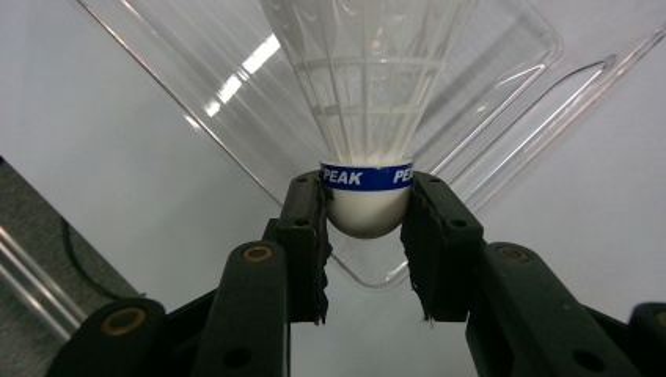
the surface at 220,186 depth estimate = 0.186 meters
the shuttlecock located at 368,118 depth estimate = 0.085 meters
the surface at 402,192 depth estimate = 0.096 meters
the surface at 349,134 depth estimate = 0.088 meters
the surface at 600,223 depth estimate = 0.188 meters
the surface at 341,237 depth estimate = 0.186 meters
